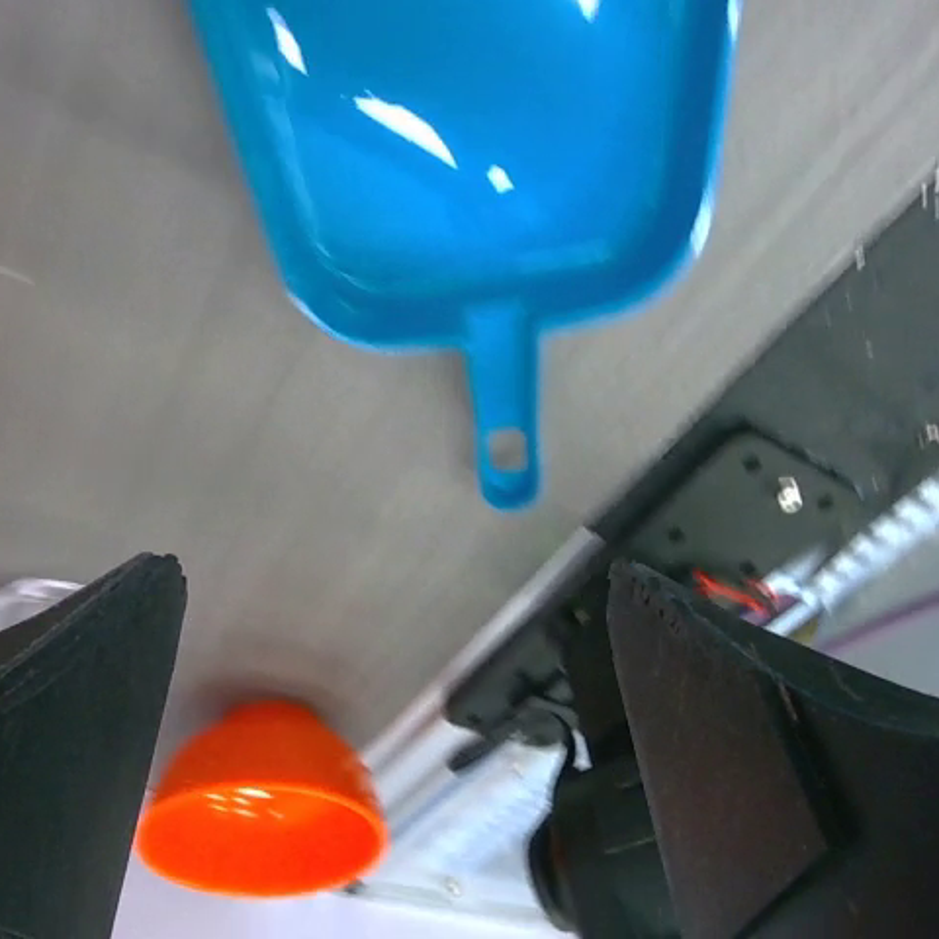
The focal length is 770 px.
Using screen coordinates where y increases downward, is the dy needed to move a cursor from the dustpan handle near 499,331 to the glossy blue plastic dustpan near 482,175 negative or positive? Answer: Negative.
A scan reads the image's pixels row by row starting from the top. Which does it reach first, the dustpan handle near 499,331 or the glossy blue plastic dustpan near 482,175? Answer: The glossy blue plastic dustpan.
